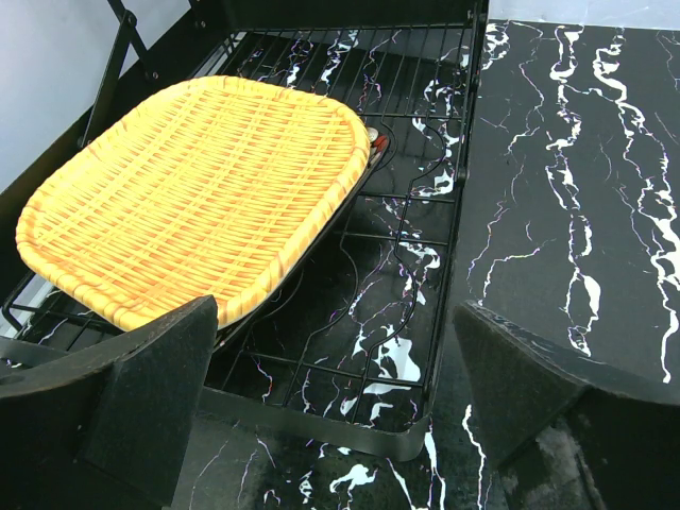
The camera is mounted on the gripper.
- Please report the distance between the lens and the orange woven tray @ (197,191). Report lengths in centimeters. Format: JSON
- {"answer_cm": 27.4}
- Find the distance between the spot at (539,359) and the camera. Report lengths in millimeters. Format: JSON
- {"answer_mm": 92}
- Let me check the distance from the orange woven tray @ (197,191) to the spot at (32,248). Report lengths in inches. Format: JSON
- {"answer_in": 4.0}
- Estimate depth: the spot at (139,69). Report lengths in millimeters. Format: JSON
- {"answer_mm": 351}
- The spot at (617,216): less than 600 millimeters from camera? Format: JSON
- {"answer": true}
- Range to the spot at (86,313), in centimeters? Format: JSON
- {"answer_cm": 26.7}
